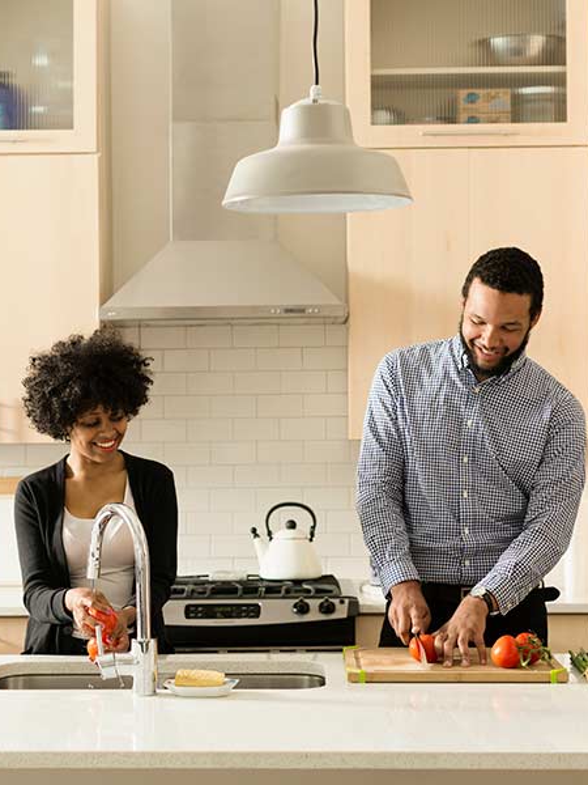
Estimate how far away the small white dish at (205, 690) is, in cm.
227.9
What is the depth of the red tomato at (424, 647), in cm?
247.5
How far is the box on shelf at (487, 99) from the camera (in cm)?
423.4
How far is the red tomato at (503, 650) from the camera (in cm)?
243.0
